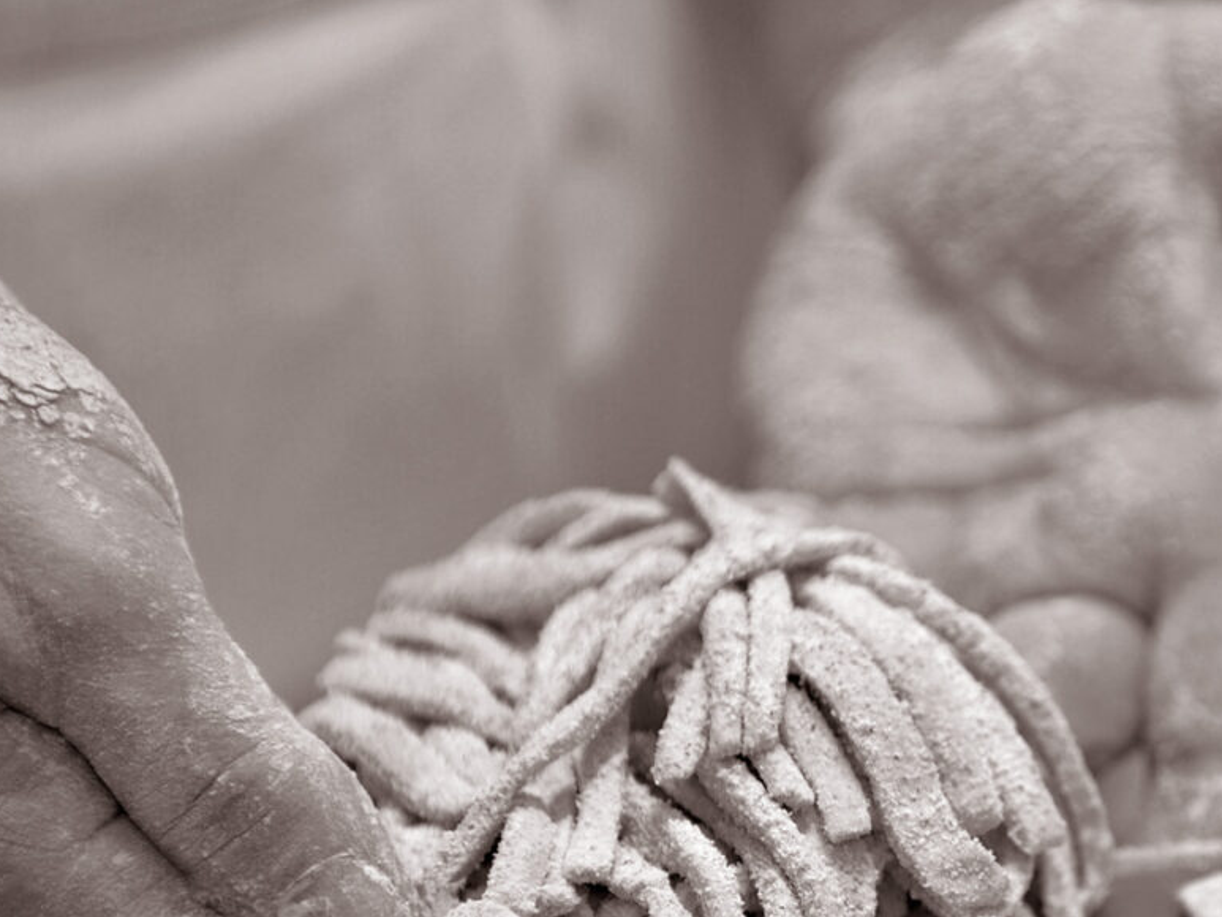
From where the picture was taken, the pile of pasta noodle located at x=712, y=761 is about 50.6 cm away.
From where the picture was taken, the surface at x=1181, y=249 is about 60.8 cm away.
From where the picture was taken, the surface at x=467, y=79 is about 74.8 cm away.
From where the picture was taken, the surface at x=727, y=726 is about 50.5 cm away.
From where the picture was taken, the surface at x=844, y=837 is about 50.5 cm away.
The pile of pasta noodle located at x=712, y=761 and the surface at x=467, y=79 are 27.9 cm apart.
